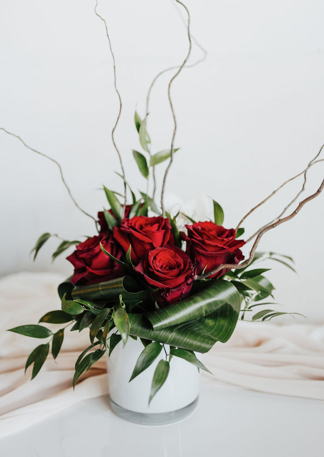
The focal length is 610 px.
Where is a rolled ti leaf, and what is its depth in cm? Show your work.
Location: (197, 305)
Opposite edges: (150, 322), (236, 290)
Apparent span = √((236 − 150)² + (322 − 290)²) = 92 px
Real span ≈ 11.8 cm
Depth = focal length × real span / apparent span = 610 × 11.8 / 92 = 78.2 cm
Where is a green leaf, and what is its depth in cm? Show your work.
Location: (192, 319)
Opposite edges: (130, 334), (240, 305)
Apparent span = √((240 − 130)² + (334 − 305)²) = 114 px
Real span ≈ 14.8 cm
Depth = focal length × real span / apparent span = 610 × 14.8 / 114 = 79.2 cm
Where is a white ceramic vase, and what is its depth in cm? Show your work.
Location: (139, 387)
Opposite edges: (108, 372), (196, 403)
Apparent span = √((196 − 108)² + (403 − 372)²) = 93 px
Real span ≈ 13.5 cm
Depth = focal length × real span / apparent span = 610 × 13.5 / 93 = 88.5 cm
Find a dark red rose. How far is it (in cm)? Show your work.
Location: (212, 247)
Opposite edges: (181, 232), (240, 260)
Apparent span = √((240 − 181)² + (260 − 232)²) = 65 px
Real span ≈ 8.9 cm
Depth = focal length × real span / apparent span = 610 × 8.9 / 65 = 83.5 cm
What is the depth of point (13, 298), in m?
1.291
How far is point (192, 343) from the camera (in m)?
0.797
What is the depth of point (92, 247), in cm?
85.1
